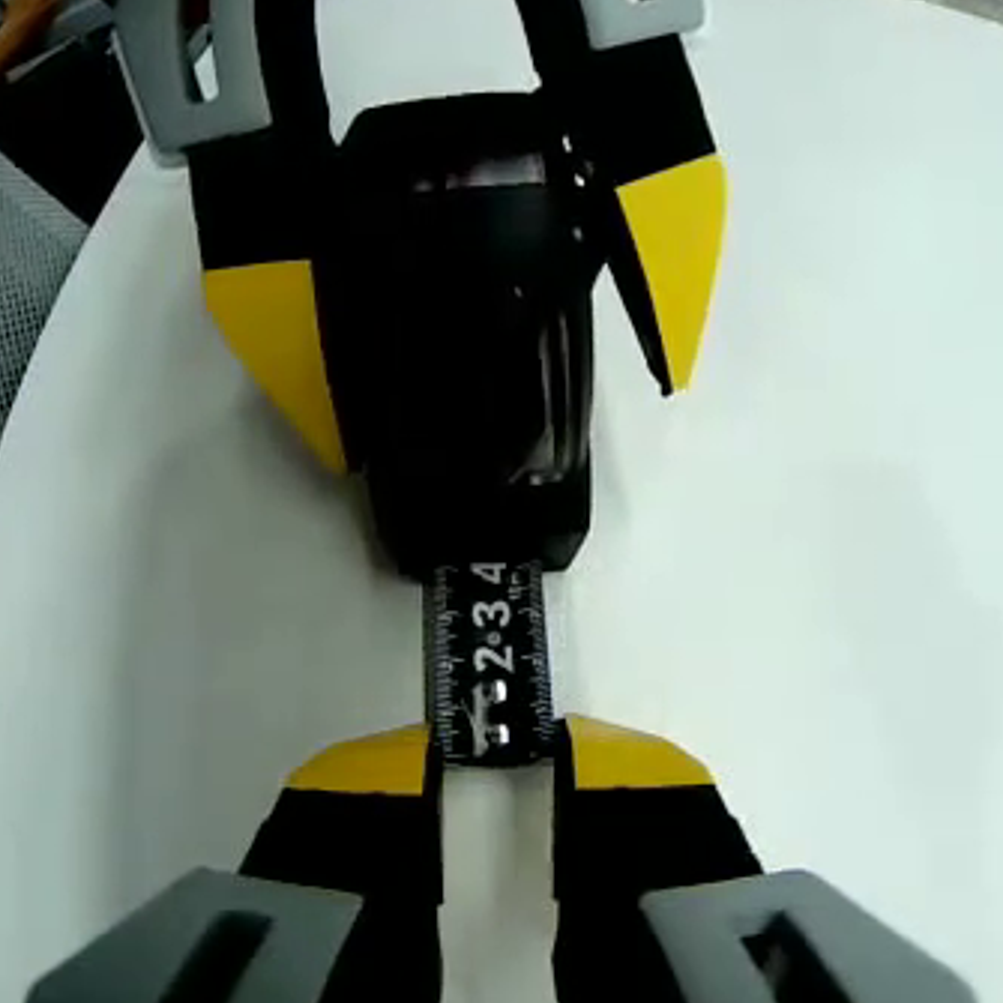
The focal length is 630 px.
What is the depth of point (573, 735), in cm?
9.8
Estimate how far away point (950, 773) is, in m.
0.106
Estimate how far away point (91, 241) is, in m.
0.229
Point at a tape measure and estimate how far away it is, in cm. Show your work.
Position in the image: (483, 609)
Edges: (426, 669), (545, 661)
Span in pixels = √((545 − 426)² + (669 − 661)²) = 119 px
Physical span ≈ 2.4 cm
Depth = focal length × physical span / span in pixels = 630 × 2.4 / 119 = 12.7 cm
